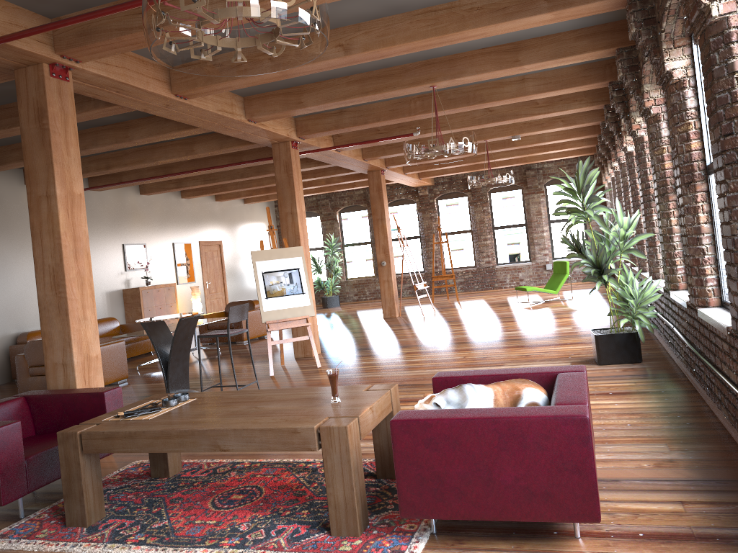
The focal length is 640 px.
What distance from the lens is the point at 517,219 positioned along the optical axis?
17.3 m

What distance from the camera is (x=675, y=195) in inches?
240

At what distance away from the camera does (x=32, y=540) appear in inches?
135

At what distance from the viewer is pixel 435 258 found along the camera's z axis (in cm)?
1784

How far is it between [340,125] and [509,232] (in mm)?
9618

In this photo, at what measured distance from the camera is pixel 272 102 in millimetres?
7507

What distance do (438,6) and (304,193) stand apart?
1180cm

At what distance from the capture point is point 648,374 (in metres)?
5.75

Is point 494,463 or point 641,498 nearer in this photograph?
point 494,463

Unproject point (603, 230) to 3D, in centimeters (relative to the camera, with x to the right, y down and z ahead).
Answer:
(227, -16, 618)

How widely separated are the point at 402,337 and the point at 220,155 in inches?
174

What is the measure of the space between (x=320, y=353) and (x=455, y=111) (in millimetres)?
3905

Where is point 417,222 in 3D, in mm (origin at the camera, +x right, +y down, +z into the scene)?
(1384, -688, 18168)

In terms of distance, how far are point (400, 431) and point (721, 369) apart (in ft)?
8.20

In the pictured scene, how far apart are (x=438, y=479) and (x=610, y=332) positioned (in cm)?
412

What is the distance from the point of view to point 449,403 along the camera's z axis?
323cm

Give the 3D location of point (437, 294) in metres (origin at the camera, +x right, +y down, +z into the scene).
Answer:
(1.90, 1.34, 17.85)

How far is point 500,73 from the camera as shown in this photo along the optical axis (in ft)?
22.3

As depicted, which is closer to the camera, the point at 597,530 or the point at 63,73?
the point at 597,530

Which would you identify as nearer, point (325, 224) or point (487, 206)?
point (487, 206)

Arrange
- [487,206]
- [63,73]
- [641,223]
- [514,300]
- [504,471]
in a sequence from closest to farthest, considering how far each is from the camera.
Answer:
[504,471] < [63,73] < [641,223] < [514,300] < [487,206]

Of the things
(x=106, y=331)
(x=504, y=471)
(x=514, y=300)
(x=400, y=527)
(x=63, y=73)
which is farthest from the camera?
(x=514, y=300)

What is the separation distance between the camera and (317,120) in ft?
29.2
